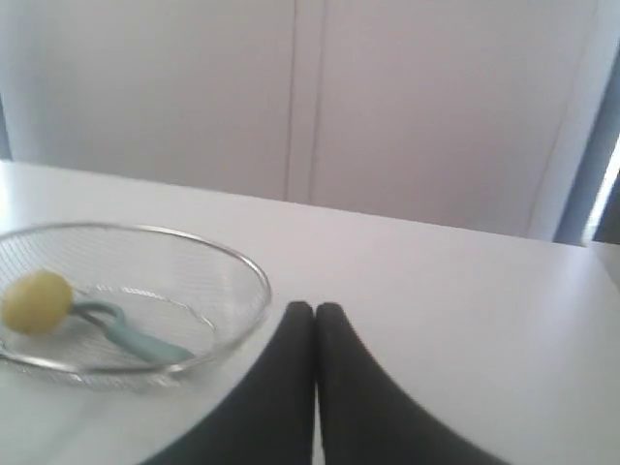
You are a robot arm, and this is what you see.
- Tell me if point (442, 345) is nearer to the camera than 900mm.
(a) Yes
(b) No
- (a)
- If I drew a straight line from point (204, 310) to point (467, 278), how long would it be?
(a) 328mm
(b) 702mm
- (a)
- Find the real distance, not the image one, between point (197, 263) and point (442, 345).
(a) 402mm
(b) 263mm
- (b)
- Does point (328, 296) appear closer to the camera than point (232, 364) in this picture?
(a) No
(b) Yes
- (a)
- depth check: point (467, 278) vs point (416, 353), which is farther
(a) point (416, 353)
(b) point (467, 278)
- (b)
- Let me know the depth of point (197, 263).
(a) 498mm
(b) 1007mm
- (a)
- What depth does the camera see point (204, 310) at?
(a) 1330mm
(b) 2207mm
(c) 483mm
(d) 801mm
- (c)
